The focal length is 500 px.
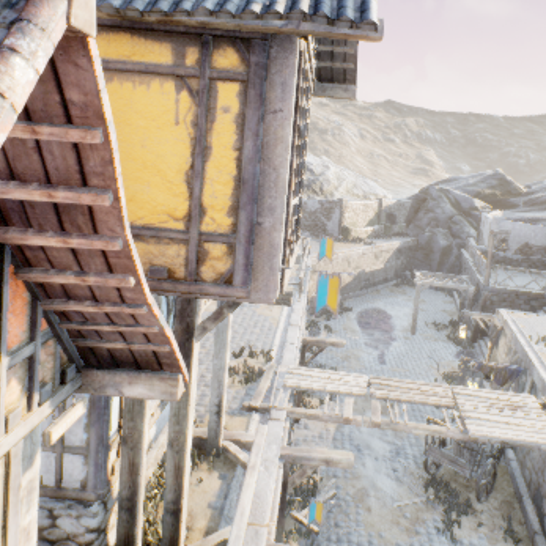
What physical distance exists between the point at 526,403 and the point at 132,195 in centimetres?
1082

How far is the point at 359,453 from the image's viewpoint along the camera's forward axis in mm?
16475

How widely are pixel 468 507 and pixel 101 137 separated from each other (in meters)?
14.7

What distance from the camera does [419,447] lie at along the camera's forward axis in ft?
55.6

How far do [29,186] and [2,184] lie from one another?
16 cm

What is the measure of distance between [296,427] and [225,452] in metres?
8.20

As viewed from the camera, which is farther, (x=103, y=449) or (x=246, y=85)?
(x=103, y=449)

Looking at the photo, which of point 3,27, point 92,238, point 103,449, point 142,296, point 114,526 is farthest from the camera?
point 114,526

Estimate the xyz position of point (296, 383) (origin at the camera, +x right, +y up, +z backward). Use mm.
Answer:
(649, -2595, -12745)

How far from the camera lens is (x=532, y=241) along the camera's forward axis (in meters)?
31.2

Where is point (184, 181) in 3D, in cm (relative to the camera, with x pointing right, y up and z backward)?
(-96, 105, -568)

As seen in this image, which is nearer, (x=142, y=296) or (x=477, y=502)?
(x=142, y=296)

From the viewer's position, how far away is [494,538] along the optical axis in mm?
13038

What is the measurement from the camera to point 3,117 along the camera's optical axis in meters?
1.86

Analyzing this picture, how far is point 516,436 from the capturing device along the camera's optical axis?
10722mm

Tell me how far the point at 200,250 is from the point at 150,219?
2.18ft

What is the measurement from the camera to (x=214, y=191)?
5670 millimetres

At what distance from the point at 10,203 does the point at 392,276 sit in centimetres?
3765

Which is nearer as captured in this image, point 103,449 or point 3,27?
point 3,27

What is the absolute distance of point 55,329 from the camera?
449 centimetres

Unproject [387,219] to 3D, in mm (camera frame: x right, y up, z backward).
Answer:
(10370, 4920, -43830)

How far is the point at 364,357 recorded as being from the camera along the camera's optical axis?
2428 cm

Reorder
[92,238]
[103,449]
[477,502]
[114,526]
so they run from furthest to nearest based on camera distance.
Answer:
[477,502], [114,526], [103,449], [92,238]
